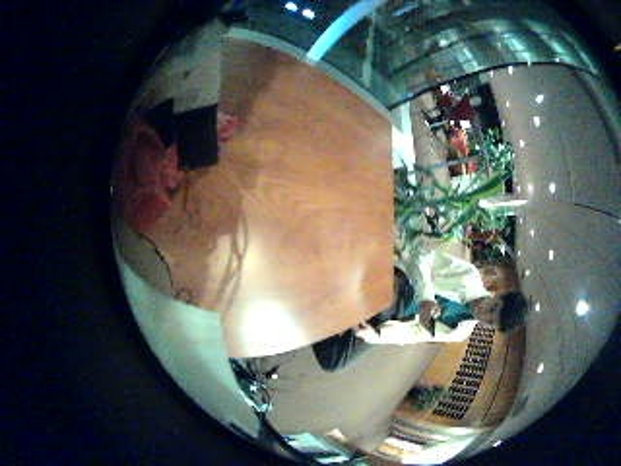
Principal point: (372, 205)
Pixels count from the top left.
The point at [348, 90] — depth?
a: 34.0 centimeters b: 51.1 centimeters
a: 34.0 centimeters
Say whether the point at [398, 133] is located less than 80 centimeters from the camera that shot this.
a: No b: Yes
a: No
Given the point at [470, 195] and the point at [425, 129], return the one farther from the camera.
a: the point at [470, 195] b: the point at [425, 129]
b: the point at [425, 129]
